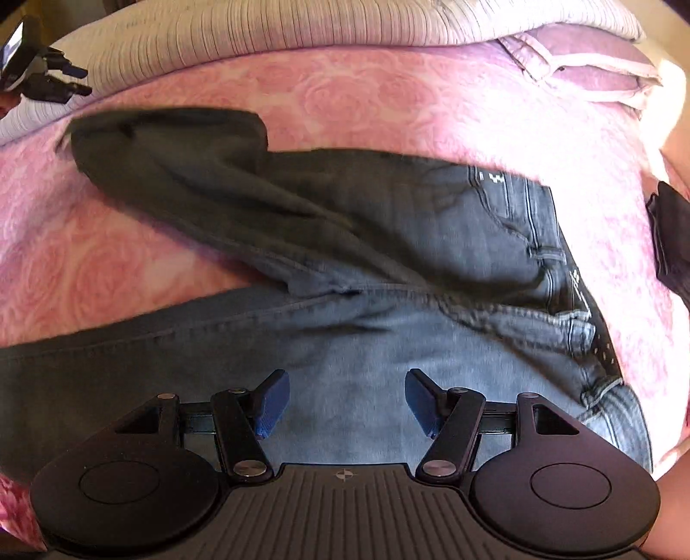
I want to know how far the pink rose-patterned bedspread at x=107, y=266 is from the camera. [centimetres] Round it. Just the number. 30
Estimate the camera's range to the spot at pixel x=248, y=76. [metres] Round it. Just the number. 0.45
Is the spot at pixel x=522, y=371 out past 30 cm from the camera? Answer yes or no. no
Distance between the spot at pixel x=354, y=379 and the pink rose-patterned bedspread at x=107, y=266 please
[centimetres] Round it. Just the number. 30
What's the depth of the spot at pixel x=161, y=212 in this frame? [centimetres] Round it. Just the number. 31
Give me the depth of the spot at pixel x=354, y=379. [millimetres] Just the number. 250
